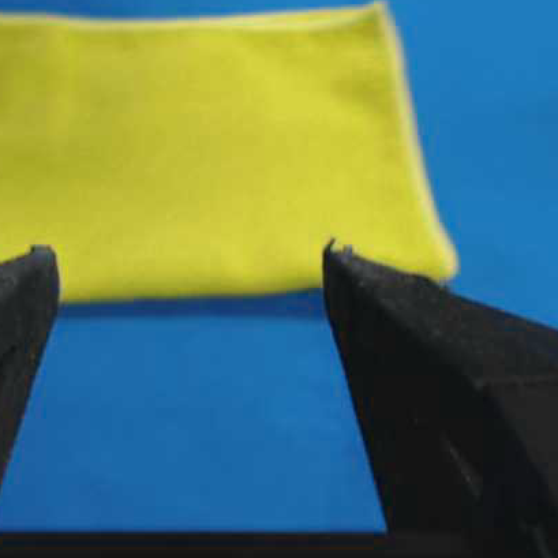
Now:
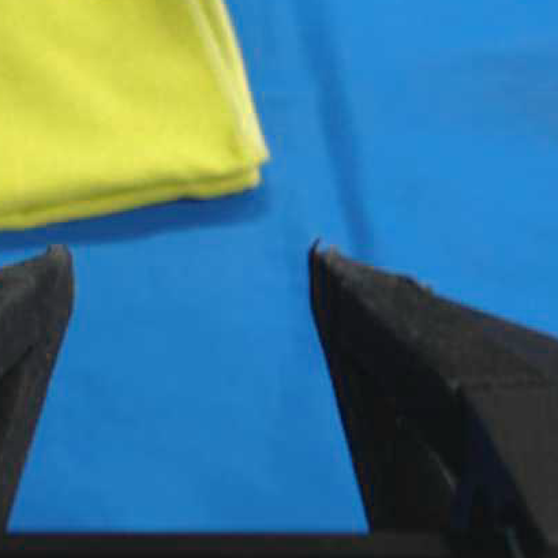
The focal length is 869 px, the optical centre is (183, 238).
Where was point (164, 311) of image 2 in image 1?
[192, 411]
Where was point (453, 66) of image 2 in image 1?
[557, 109]
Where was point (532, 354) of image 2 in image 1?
on the gripper
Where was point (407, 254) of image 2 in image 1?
hidden
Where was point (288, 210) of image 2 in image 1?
hidden
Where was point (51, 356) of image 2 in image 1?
on the gripper
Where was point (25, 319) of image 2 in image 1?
on the gripper
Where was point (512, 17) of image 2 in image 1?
out of view
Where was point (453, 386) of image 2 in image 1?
on the gripper
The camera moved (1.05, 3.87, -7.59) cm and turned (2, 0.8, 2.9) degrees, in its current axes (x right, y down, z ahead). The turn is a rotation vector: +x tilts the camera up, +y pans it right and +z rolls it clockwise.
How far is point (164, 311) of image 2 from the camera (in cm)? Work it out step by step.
Match in image 1: (192, 411)
Lens distortion: small
With the camera's turn undone = (192, 411) rotated by (-2, -0.8, -2.9) degrees = (189, 442)
Disparity in y = 442 − 311 = 131 px
Pixels from centre = 442 − 238 = 204 px
Depth = (focal length × move down − pixels from centre × move ahead) / disparity = (869 × 3.87 − 204 × (-7.59)) / 131 = (3363.03 − (-1548.36)) / 131 = 4911.39 / 131 = 37.5 cm
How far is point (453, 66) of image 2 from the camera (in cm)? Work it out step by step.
Match in image 1: (557, 109)
Lens distortion: small
With the camera's turn undone = (557, 109) rotated by (-2, -0.8, -2.9) degrees = (535, 122)
Disparity in x = 535 − 453 = 82 px
Pixels from centre = 535 − 183 = 352 px
Depth = (focal length × move right − pixels from centre × move ahead) / disparity = (869 × 1.05 − 352 × (-7.59)) / 82 = (912.45 − (-2671.68)) / 82 = 3584.13 / 82 = 43.7 cm
